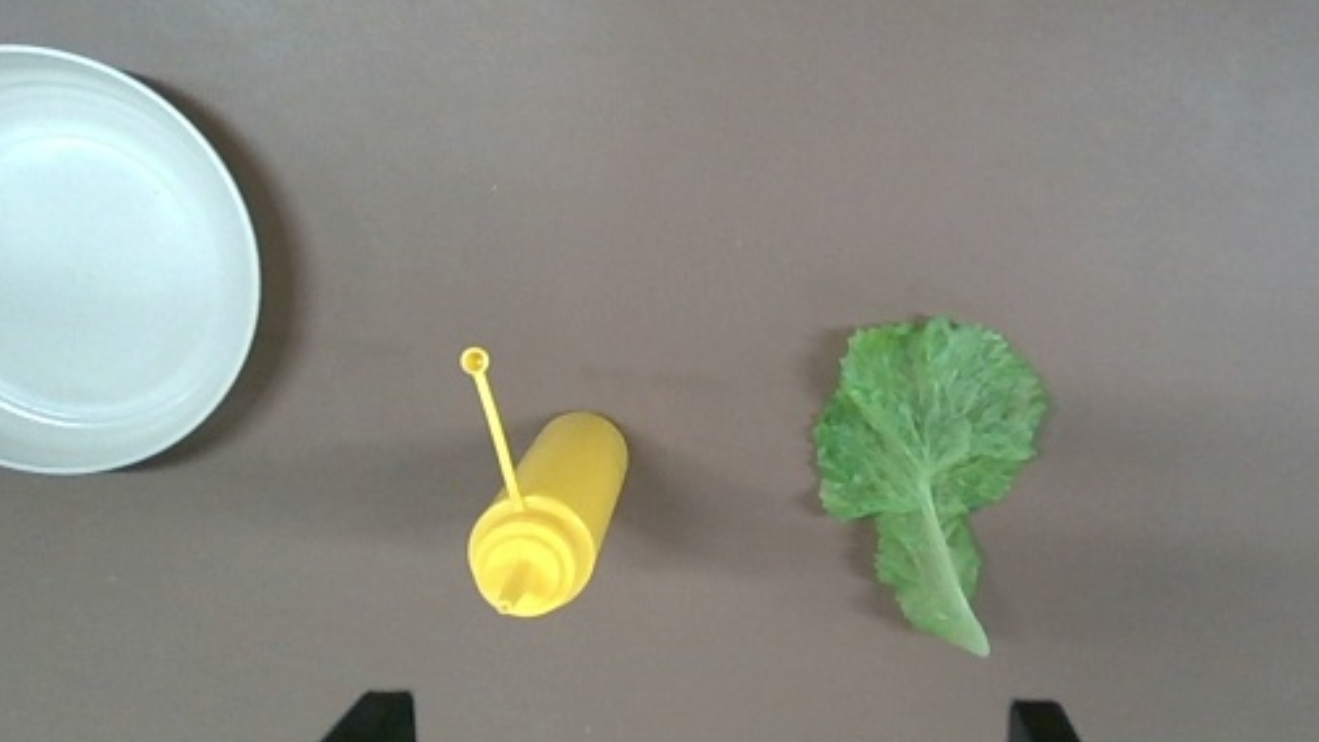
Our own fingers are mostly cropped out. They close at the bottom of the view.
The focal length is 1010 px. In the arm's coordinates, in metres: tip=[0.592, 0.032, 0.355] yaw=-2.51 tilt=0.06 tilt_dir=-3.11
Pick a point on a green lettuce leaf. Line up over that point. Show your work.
Green lettuce leaf: at (928, 421)
Going straight down, the gripper lands at: (726, 368)
Gap right in the image: about 0.101 m
Gap up in the image: about -0.027 m
Image right, in the arm's axes = (cos(yaw), sin(yaw)) = (cos(-2.51), sin(-2.51)) = (-0.807, -0.590)
Image up, in the arm's axes = (-sin(yaw), cos(yaw)) = (0.590, -0.807)
Move = gap right * image right + gap up * image up = 0.101 * (-0.807, -0.590) + (-0.027) * (0.590, -0.807) = (-0.097, -0.038) m
New position = tip + move = (0.592, 0.032) + (-0.097, -0.038) = (0.495, -0.006) m
Distance to move = sqrt((-0.097)^2 + (-0.038)^2) = 0.104 m
Already lined up (within 0.02 m)? 0.104 >= 0.02, so no
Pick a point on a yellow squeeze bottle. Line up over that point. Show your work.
Yellow squeeze bottle: at (534, 544)
Going straight down, the gripper lands at: (726, 368)
Gap right in the image: about -0.071 m
Gap up in the image: about -0.039 m
Image right, in the arm's axes = (cos(yaw), sin(yaw)) = (cos(-2.51), sin(-2.51)) = (-0.807, -0.590)
Image up, in the arm's axes = (-sin(yaw), cos(yaw)) = (0.590, -0.807)
Move = gap right * image right + gap up * image up = -0.071 * (-0.807, -0.590) + (-0.039) * (0.590, -0.807) = (0.034, 0.073) m
New position = tip + move = (0.592, 0.032) + (0.034, 0.073) = (0.626, 0.105) m
Distance to move = sqrt(0.034^2 + 0.073^2) = 0.081 m
Already lined up (within 0.02 m)? 0.081 >= 0.02, so no
